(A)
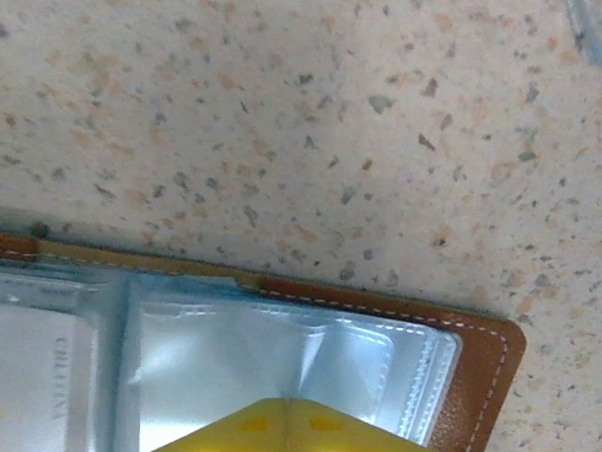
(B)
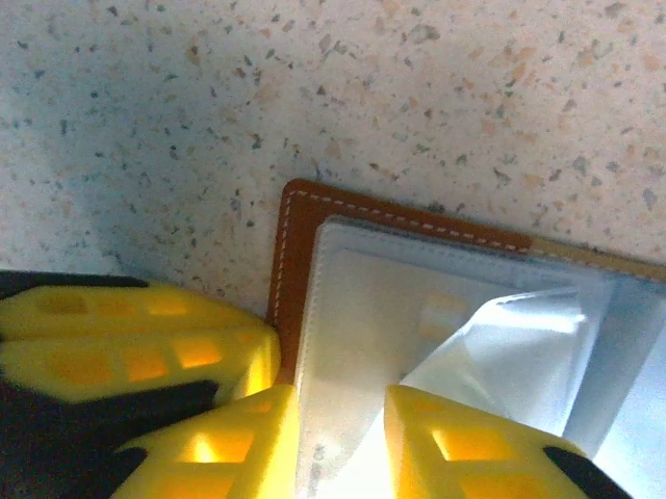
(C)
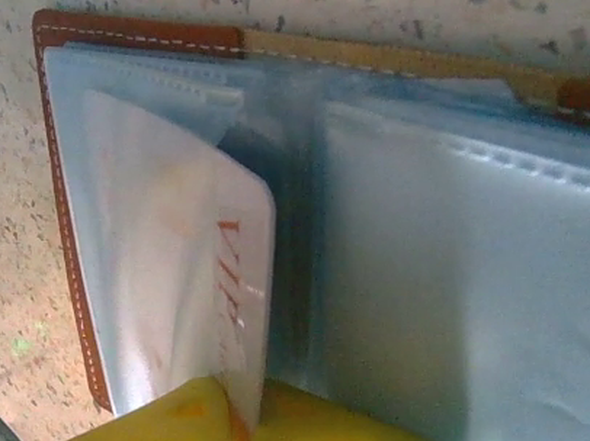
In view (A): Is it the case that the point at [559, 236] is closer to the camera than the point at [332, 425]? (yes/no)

no

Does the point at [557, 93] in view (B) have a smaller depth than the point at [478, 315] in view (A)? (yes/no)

yes

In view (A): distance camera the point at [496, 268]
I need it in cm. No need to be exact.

10 cm

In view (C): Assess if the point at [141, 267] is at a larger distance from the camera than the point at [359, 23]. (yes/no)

yes

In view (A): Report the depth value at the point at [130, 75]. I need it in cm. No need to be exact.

9 cm

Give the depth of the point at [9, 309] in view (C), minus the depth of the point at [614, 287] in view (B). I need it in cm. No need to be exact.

9 cm

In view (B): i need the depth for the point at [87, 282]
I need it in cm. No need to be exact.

10 cm

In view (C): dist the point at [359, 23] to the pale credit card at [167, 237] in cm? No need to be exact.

4 cm

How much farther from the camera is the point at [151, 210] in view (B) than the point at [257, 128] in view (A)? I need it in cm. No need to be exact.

2 cm

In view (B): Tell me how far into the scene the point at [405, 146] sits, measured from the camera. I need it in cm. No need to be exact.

9 cm

